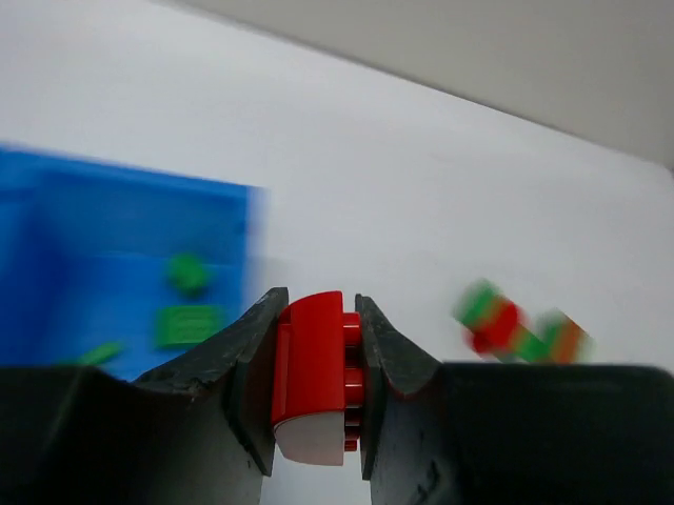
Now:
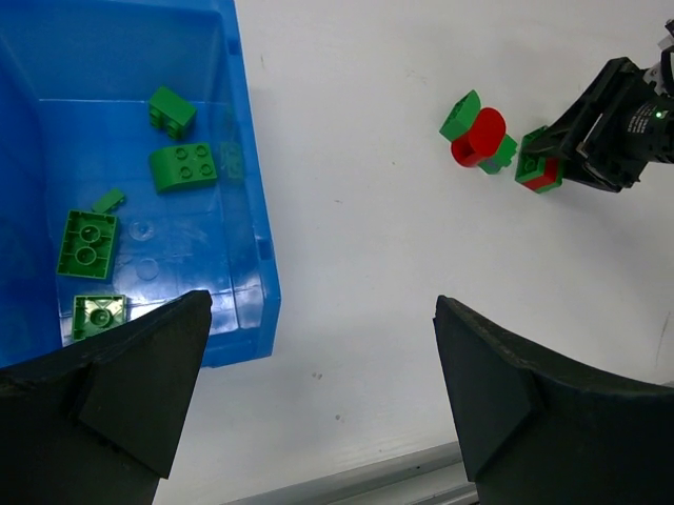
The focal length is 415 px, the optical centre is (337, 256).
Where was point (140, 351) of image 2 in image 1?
on the gripper
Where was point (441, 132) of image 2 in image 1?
[457, 315]
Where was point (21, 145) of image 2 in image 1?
[38, 293]
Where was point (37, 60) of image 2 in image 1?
[80, 222]
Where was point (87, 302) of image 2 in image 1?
hidden
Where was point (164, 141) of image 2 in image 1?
[175, 300]
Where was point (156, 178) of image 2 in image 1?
[158, 334]
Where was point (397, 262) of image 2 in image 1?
hidden
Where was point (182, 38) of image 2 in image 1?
[207, 215]
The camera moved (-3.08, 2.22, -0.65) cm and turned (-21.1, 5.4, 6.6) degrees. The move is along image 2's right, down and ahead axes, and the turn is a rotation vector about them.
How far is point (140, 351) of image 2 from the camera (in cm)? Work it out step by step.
Match in image 1: it moves with the camera, so can't triangulate
Depth by eye ≈ 9.8 cm
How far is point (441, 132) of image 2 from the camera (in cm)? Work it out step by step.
Match in image 1: (457, 315)
Lens distortion: small
Corrected for the turn = (457, 315) rotated by (21.1, -5.4, -6.6) degrees = (414, 149)
Shift in x = 414 - 441 = -27 px
Pixels from centre = 414 - 337 = 77 px
Depth = (focal length × move right - pixels from centre × move ahead) / shift = (415 × (-3.08) - 77 × (-0.65)) / (-27) = (-1278.2 - (-50.05)) / (-27) = -1228.15 / (-27) = 45.5 cm
